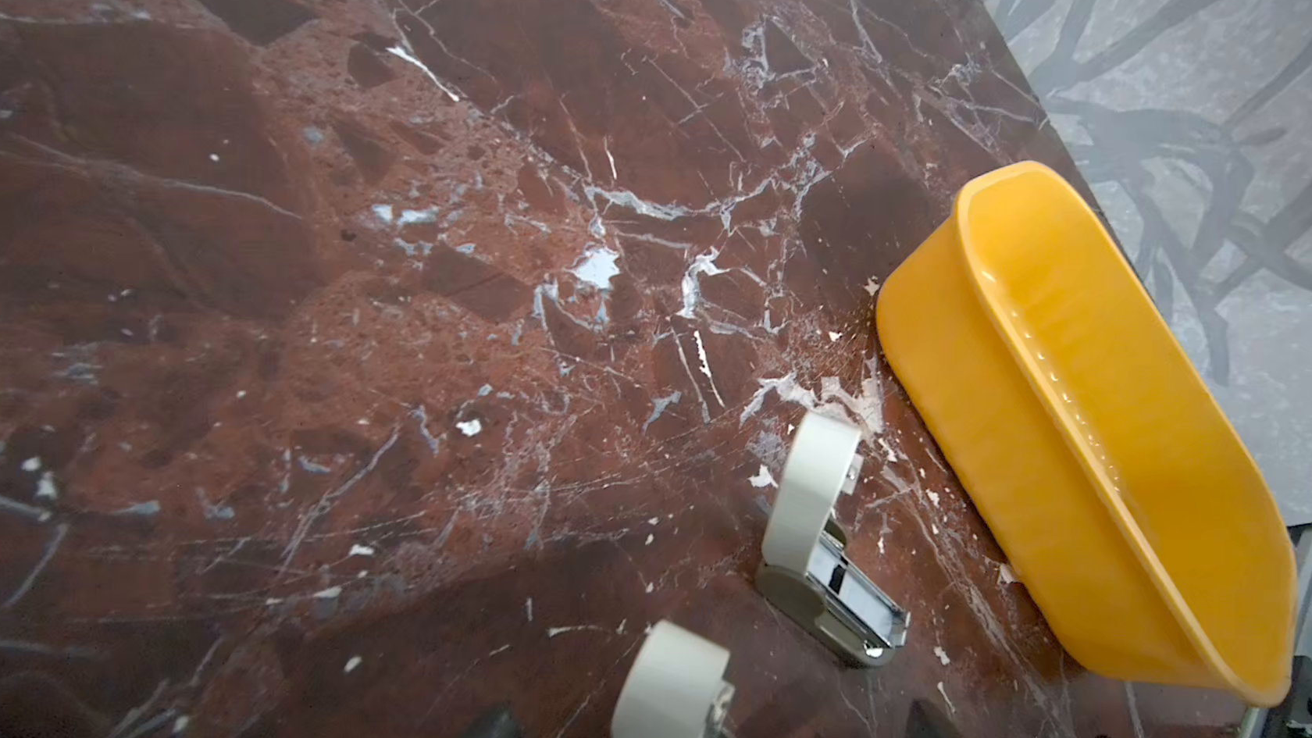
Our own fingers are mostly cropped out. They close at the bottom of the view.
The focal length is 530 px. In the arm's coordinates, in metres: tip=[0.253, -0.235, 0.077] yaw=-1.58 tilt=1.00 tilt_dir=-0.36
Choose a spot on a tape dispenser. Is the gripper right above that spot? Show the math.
Tape dispenser: pixel (671, 720)
Going straight down, the gripper lands at: (656, 730)
Gap right in the image ≈ 0.003 m
Gap up in the image ≈ 0.001 m
Image right, in the arm's axes = (cos(yaw), sin(yaw)) = (cos(-1.58), sin(-1.58)) = (-0.009, -1.000)
Image up, in the arm's axes = (-sin(yaw), cos(yaw)) = (1.000, -0.009)
Move = gap right · image right + gap up · image up = 0.003 · (-0.009, -1.000) + 0.001 · (1.000, -0.009) = (0.001, -0.003) m
New position = tip + move = (0.253, -0.235) + (0.001, -0.003) = (0.254, -0.238) m
Distance to move = √(0.001² + (-0.003)²) = 0.003 m
Lined up (within 0.02 m)? 0.003 < 0.02, so yes
